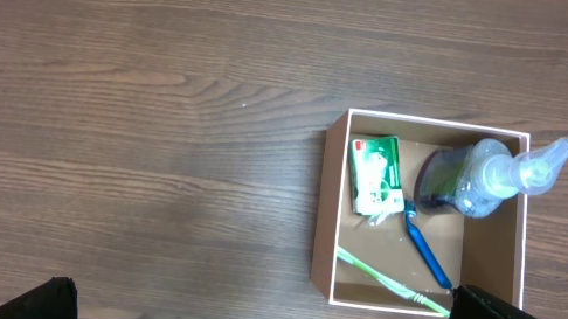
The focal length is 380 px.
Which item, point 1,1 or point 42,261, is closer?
point 42,261

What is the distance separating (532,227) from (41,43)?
2.121ft

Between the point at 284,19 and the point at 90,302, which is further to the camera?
the point at 284,19

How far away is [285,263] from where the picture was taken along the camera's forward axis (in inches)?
17.56

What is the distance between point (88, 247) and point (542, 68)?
0.613m

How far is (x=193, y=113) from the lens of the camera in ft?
1.497

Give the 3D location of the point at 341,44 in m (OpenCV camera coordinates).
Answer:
(0.073, -0.145, 0.486)

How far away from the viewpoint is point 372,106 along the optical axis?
48.0 cm

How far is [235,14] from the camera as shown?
0.477 m

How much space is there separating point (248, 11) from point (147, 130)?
0.195 meters

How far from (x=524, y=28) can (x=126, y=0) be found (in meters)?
0.517

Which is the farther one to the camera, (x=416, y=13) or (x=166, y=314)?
(x=416, y=13)

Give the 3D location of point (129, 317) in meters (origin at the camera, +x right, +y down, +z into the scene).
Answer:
(-0.176, 0.180, 0.421)

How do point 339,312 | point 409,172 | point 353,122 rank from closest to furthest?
point 353,122
point 339,312
point 409,172

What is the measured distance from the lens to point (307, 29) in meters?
0.484

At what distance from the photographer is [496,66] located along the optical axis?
504 millimetres

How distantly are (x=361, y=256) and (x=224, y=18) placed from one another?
1.109 feet

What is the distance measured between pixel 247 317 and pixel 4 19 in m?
0.464

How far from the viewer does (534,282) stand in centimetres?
47.3

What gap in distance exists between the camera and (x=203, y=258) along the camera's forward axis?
1.435 ft

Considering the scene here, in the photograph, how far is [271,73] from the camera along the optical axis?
0.472 metres

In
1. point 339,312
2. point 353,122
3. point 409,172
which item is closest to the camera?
point 353,122

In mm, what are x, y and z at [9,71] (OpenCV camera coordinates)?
(-330, -106, 441)
